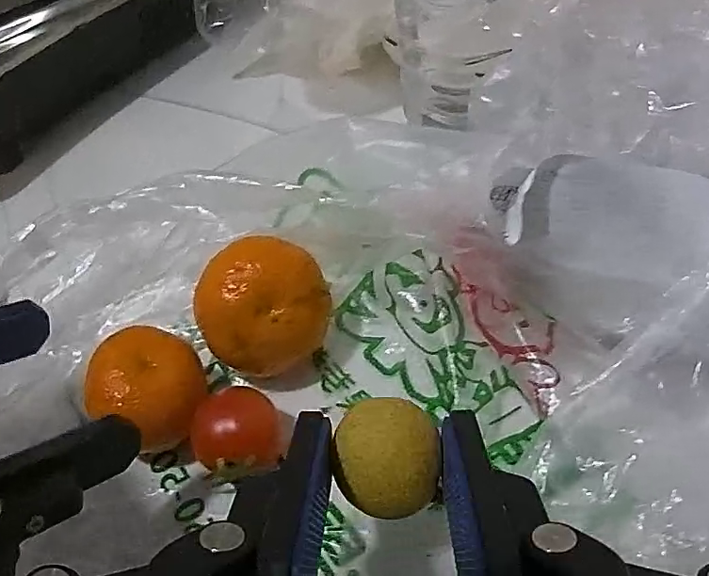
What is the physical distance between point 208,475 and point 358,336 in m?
0.070

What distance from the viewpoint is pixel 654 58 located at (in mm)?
135

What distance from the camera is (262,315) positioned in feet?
0.568

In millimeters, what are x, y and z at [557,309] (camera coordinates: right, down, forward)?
(57, 6, 156)

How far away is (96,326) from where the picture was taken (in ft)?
0.679

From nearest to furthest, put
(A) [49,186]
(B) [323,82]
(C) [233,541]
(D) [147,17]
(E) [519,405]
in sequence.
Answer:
(C) [233,541]
(E) [519,405]
(A) [49,186]
(B) [323,82]
(D) [147,17]

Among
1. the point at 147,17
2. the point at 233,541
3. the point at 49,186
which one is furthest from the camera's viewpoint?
the point at 147,17

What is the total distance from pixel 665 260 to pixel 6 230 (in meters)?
0.337

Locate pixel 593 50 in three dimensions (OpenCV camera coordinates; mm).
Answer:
(68, -68, 146)

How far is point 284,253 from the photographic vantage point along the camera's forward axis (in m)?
0.181

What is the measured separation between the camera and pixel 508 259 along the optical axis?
0.515 ft

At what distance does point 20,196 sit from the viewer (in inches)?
13.12

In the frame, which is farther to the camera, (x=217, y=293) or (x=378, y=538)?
(x=217, y=293)

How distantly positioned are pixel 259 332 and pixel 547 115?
10.8cm

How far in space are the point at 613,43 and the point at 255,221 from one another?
142mm

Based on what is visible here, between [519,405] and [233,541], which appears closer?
[233,541]

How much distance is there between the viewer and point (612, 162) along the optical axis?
0.138 meters

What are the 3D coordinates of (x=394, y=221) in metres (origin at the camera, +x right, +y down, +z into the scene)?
(0.012, -0.021, 0.183)

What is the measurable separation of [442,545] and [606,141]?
119 mm

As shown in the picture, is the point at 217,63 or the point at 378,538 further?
the point at 217,63

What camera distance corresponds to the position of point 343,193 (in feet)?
0.677

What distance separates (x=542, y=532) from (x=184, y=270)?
0.574ft

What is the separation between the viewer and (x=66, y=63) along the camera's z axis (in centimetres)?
36.3
